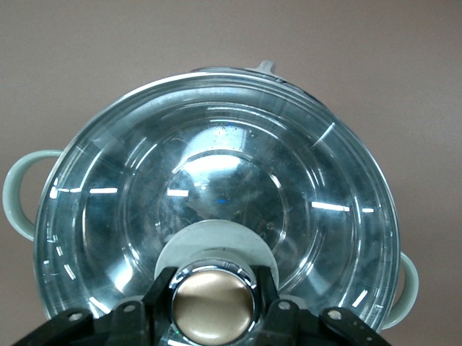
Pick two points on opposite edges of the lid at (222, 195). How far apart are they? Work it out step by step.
True size: about 22.9 cm
Edges: (45, 188), (393, 202)
Apparent size = sqrt((393 - 45)^2 + (202 - 188)^2) = 348 px
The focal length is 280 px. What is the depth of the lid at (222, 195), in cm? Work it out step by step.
Depth = focal length * true size / apparent size = 280 * 22.9 / 348 = 18.4 cm
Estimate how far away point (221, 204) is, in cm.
21.6
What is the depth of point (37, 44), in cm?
29.9
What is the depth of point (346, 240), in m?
0.20
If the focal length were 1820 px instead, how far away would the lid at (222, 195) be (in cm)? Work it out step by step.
Depth = focal length * true size / apparent size = 1820 * 22.9 / 348 = 119.8 cm
